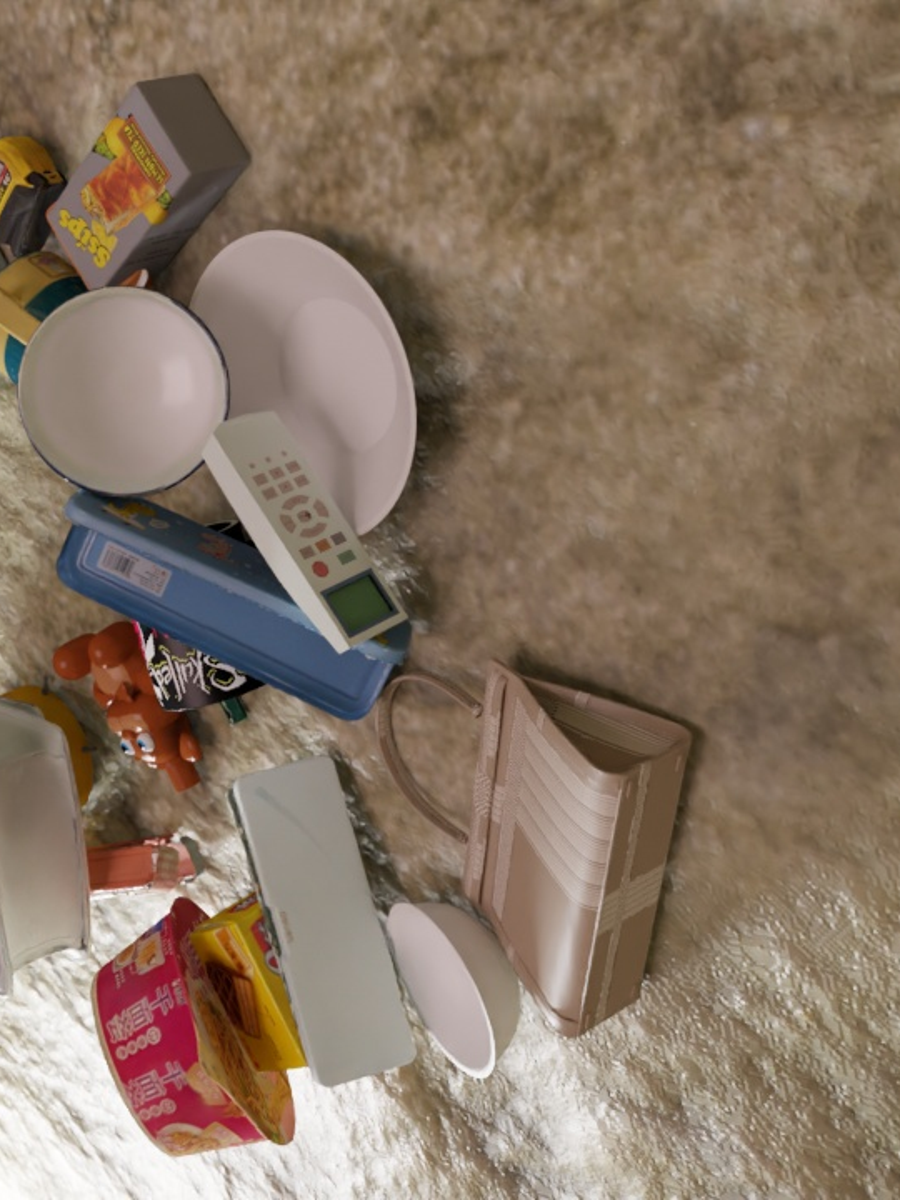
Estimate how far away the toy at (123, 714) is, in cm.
105.9
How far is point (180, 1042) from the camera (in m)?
1.00
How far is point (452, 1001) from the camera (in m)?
0.89
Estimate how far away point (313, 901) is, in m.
0.92
